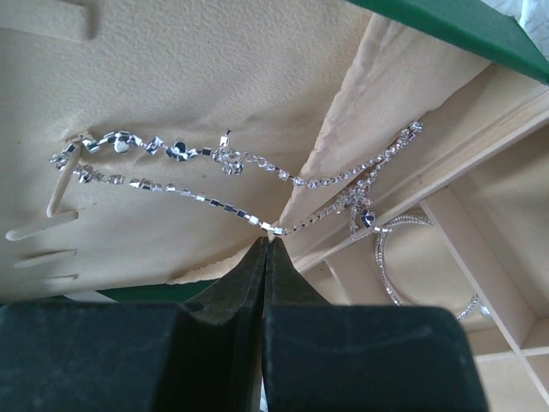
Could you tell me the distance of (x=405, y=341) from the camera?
0.03 metres

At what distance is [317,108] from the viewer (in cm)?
10.7

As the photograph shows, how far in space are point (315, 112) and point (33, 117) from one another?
7.6cm

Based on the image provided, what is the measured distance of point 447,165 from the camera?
0.430 feet

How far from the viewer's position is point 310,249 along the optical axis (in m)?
0.20

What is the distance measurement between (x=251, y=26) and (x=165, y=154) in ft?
0.16

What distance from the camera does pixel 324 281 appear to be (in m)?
0.28

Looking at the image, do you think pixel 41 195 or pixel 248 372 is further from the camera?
pixel 41 195

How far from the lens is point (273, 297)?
3.24 inches

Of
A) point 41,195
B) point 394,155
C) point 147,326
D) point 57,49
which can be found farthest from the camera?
point 394,155

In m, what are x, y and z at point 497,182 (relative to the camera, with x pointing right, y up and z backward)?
(0.107, 0.011, -0.166)

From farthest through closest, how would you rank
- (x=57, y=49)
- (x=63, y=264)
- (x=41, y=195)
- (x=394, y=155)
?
(x=63, y=264), (x=394, y=155), (x=41, y=195), (x=57, y=49)

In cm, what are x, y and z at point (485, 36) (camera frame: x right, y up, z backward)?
(4.8, 3.9, -7.8)

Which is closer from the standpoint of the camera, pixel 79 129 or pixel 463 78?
pixel 79 129

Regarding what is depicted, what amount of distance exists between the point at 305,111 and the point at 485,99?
0.205 feet

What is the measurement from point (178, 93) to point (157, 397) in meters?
0.07

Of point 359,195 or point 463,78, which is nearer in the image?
point 463,78

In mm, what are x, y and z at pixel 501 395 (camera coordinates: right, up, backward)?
(126, -110, -191)

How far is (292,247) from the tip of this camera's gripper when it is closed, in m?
0.05

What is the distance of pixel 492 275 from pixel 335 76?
0.13 metres

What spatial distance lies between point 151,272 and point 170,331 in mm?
189

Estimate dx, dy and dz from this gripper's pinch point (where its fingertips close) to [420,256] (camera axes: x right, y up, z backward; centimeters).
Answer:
(9.1, -1.3, -5.7)

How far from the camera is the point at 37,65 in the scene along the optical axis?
0.07m

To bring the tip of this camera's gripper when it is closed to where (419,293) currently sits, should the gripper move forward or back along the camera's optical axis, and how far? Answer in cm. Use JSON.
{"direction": "forward", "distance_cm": 6.5}

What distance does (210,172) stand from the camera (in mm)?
125

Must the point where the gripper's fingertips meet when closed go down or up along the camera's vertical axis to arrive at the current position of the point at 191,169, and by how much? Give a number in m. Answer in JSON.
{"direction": "up", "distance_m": 0.031}

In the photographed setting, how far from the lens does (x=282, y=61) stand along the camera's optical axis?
87 mm
